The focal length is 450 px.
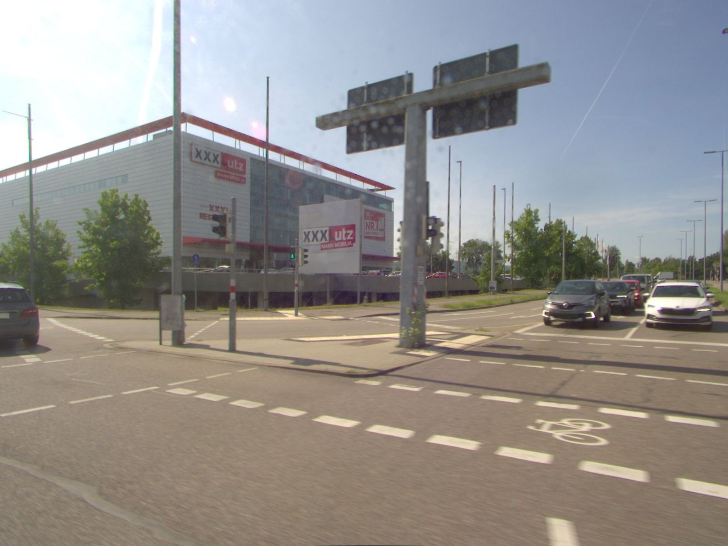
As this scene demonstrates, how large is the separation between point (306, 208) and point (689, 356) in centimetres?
2291

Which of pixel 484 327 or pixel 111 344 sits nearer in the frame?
pixel 111 344

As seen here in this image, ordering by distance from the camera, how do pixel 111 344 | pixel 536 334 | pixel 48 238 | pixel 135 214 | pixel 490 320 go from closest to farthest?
1. pixel 111 344
2. pixel 536 334
3. pixel 490 320
4. pixel 135 214
5. pixel 48 238

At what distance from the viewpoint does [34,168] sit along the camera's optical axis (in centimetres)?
2683

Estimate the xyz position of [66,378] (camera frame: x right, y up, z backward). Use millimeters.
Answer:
(-4867, -1667, -7337)

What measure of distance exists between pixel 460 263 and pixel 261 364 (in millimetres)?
43823

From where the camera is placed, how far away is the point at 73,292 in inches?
1596

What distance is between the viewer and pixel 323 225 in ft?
91.9

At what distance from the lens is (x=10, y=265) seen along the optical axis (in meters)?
45.8

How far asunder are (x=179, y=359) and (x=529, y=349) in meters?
8.07

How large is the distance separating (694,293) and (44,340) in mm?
19724

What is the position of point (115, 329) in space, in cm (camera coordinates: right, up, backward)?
(-834, -184, -1508)

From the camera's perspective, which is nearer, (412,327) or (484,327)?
(412,327)

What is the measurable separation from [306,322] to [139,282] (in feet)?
66.4

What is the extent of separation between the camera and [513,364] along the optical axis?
28.9ft

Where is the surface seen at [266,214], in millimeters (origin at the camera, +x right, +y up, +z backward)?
(-4927, 2825, -22743)

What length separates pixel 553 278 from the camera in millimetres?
71493

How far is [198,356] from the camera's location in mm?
9802

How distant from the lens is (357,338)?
41.4 feet

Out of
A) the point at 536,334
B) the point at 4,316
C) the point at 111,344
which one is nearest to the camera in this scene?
the point at 4,316

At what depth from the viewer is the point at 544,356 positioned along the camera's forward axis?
9.72 metres

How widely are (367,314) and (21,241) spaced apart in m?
32.7

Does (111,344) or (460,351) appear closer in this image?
(460,351)
